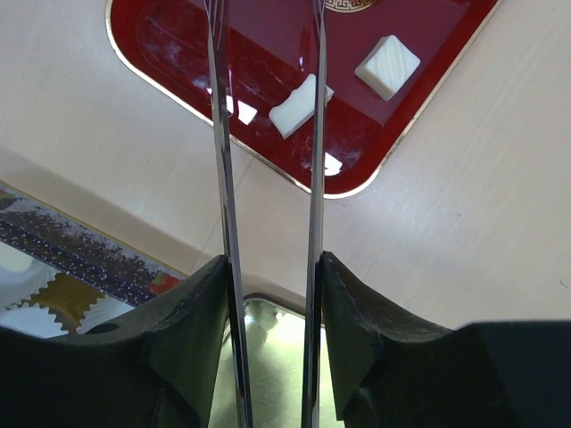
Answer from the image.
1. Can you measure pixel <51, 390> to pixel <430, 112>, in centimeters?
22.7 cm.
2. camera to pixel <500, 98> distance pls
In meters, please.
0.218 m.
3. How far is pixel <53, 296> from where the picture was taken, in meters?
0.190 m.
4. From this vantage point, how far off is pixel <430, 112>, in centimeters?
21.7 cm.
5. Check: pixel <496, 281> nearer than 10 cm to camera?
No.
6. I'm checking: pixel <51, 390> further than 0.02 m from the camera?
Yes.
